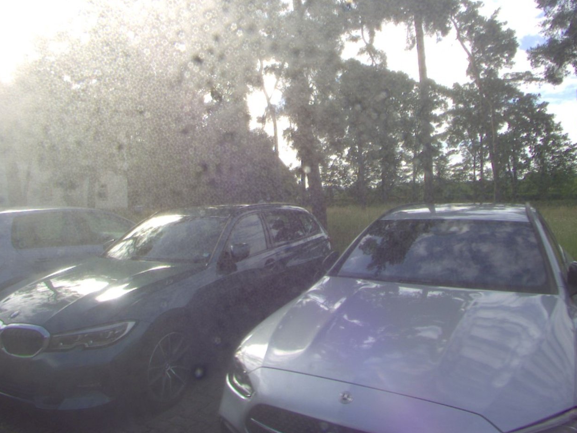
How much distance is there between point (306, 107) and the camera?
31.1 feet

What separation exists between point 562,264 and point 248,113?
72.2ft

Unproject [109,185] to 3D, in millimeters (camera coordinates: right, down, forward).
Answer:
(-25202, -4270, 62970)

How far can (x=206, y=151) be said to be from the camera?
86.1ft

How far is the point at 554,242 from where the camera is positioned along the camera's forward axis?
344 centimetres

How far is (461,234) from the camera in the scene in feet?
11.0

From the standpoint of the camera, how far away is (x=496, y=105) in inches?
1980

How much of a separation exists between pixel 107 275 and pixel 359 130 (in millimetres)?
46999

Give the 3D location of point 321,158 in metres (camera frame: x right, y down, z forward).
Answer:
(0.81, -1.41, 11.65)

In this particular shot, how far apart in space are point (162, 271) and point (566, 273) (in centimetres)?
296

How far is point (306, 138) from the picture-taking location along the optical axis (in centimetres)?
1209

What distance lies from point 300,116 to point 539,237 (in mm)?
6599

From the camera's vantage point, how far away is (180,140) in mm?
24376

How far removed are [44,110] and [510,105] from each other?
150ft

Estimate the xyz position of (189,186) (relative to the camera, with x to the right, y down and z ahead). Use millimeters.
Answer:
(-5328, -1570, 24183)

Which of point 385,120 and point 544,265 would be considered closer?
point 544,265

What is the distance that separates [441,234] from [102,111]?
23.9 meters

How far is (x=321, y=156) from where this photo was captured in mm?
11793

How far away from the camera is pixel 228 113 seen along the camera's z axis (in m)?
23.0

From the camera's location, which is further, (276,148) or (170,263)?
(276,148)

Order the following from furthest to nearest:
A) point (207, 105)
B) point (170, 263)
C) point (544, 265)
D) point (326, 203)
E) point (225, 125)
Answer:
point (225, 125) > point (326, 203) > point (207, 105) > point (170, 263) > point (544, 265)

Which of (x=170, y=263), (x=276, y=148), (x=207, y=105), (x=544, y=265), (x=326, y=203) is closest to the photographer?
(x=544, y=265)

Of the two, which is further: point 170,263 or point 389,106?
point 389,106
